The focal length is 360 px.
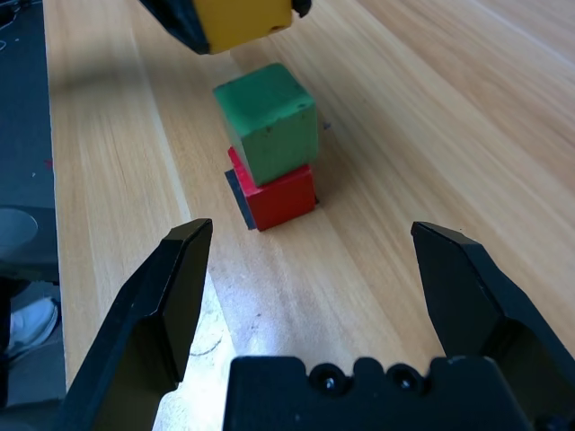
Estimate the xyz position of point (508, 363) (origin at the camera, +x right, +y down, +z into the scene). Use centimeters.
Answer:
(5.4, 3.5, 8.3)

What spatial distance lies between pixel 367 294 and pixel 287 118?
0.10 meters

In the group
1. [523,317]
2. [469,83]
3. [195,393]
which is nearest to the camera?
[523,317]

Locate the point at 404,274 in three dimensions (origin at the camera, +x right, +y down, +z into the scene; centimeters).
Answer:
(6.8, 3.3, 19.7)

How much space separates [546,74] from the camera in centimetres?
26.3

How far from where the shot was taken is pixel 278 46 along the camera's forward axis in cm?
32.7

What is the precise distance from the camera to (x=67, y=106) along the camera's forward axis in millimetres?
315

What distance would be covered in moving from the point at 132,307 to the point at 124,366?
0.01m

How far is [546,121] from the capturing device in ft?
0.78

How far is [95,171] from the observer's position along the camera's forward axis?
0.27 metres

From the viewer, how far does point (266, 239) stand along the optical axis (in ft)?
0.73

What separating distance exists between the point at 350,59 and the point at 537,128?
0.500ft

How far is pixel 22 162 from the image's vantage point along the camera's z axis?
4.808 feet

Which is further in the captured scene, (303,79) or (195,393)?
(303,79)

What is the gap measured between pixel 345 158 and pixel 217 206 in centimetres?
9.4

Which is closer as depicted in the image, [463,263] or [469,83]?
[463,263]

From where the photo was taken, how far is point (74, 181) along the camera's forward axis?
0.871ft

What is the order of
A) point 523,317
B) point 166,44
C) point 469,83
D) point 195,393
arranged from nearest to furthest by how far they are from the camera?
point 523,317 → point 195,393 → point 469,83 → point 166,44

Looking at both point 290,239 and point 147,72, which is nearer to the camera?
point 290,239

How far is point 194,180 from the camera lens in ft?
0.83

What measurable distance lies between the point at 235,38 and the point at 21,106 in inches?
80.76

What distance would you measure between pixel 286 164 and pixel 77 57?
0.30 meters

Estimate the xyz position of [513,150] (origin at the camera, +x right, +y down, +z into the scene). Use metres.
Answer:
(0.151, -0.043, 0.230)
